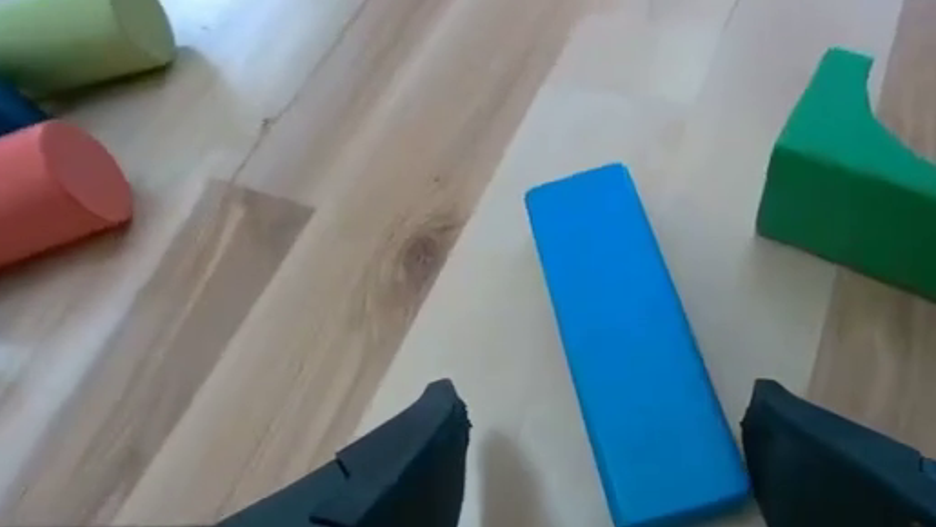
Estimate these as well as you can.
[request] For my lab report, what is the width of the blue block seen at x=675, y=478? [centimeters]
[reply] 2.4
[request] How much length does the blue block seen at x=675, y=478 have? [centimeters]
[reply] 7.5
[request] How far into the scene is the blue block seen at x=675, y=478, counting from the camera? [centimeters]
[reply] 10.1
